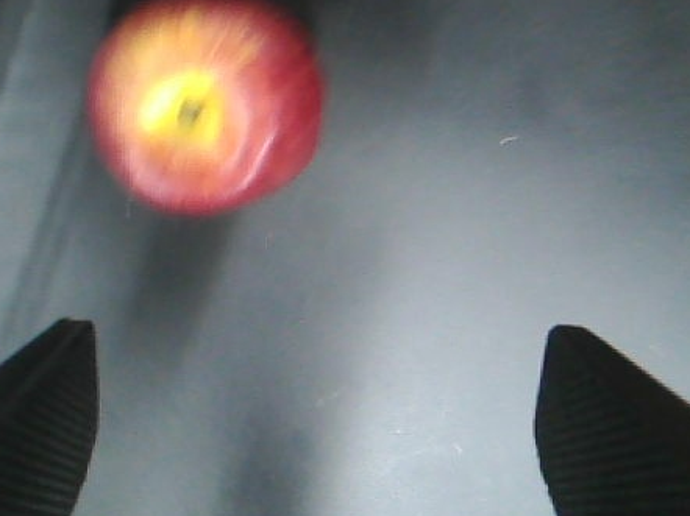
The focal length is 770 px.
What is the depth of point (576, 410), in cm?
10.6
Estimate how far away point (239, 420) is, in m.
0.326
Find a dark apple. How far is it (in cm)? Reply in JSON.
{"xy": [205, 80], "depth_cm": 23.7}
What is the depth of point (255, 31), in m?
0.243
